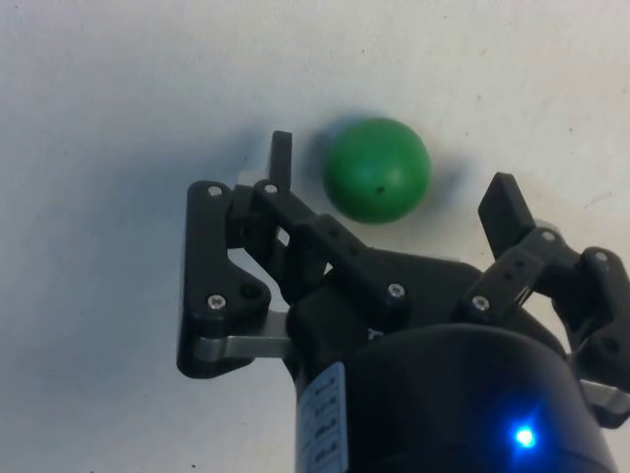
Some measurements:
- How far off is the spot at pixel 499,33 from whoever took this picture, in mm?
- about 233 mm
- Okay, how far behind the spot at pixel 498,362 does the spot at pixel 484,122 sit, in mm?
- about 136 mm
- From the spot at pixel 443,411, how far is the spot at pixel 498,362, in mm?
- about 18 mm
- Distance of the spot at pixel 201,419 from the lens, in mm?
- about 375 mm
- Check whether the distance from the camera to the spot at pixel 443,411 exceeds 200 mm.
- no
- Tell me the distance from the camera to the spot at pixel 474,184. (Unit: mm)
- about 274 mm
